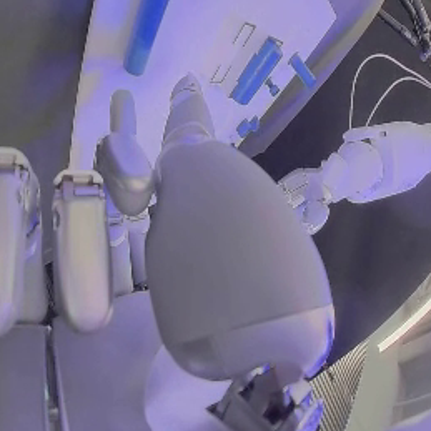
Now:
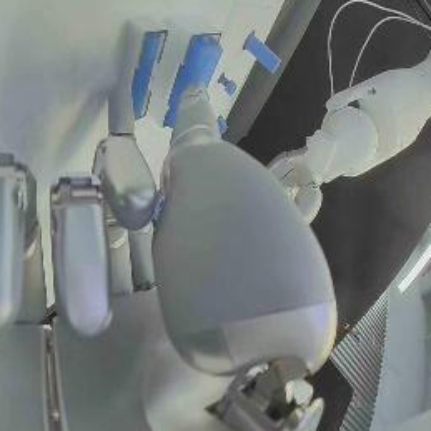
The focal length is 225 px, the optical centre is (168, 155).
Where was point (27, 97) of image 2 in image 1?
[171, 30]
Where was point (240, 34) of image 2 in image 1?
[289, 49]
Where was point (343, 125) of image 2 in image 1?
[355, 156]
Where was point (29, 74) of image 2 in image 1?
[180, 15]
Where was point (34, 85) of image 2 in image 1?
[178, 25]
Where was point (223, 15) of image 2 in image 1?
[284, 31]
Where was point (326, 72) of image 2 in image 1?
[348, 109]
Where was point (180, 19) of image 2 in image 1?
[261, 22]
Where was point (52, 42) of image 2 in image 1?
[199, 2]
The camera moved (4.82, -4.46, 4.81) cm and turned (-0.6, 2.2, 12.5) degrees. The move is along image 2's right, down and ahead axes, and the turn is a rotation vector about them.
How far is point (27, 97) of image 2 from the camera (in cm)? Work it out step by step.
Same point in image 1: (171, 30)
Lens distortion: too large to triangulate
Depth by eye ≈ 9.2 cm
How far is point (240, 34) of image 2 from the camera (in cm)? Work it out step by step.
Same point in image 1: (289, 49)
Lens distortion: too large to triangulate
Depth by eye ≈ 22.4 cm
